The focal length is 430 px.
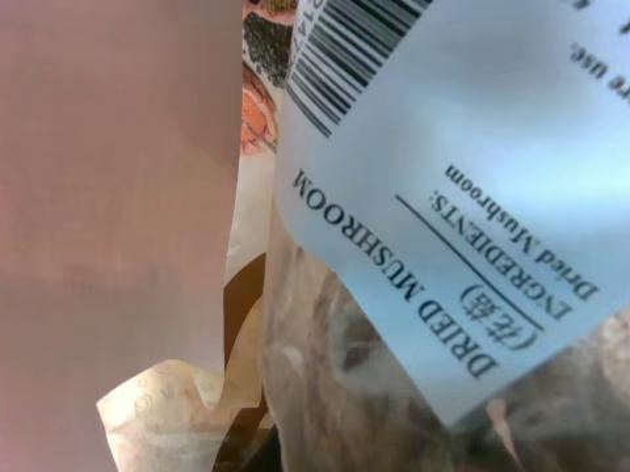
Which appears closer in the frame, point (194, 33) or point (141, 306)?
point (141, 306)

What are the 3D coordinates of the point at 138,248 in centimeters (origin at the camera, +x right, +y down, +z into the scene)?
(-14.6, 1.0, 36.8)

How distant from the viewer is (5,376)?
0.35 m

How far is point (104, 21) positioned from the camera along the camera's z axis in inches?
15.41

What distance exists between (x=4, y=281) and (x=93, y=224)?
79 mm

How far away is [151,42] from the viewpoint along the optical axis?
0.39 m

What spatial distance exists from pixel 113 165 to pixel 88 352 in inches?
6.09

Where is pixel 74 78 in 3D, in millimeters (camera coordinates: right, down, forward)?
(-207, -137, 383)

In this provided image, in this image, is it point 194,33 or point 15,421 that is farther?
point 194,33

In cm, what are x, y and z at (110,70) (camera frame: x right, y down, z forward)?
(-17.7, -14.5, 38.6)

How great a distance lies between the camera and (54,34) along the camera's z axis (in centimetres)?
38.7

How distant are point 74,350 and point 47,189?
0.13 meters

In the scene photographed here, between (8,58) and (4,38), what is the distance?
0.059ft

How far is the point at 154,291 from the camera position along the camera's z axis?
36.4 centimetres

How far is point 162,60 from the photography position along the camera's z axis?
390 mm

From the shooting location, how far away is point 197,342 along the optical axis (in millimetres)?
361

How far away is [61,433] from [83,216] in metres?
0.17

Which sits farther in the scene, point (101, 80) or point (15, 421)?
point (101, 80)

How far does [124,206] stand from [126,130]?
6.7 centimetres

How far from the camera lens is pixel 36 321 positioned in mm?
356

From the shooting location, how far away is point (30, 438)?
34.4cm
